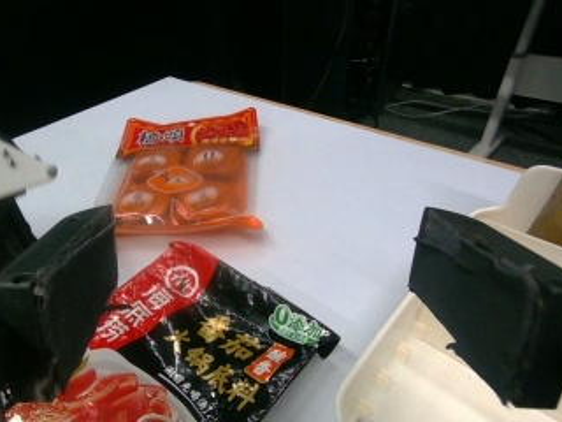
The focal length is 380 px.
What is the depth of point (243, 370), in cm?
24.0
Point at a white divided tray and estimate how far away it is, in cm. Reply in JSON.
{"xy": [408, 382], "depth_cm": 23.9}
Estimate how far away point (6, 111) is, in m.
1.127
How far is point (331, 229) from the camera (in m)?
0.363
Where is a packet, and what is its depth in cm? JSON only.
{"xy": [181, 194], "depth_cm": 39.1}
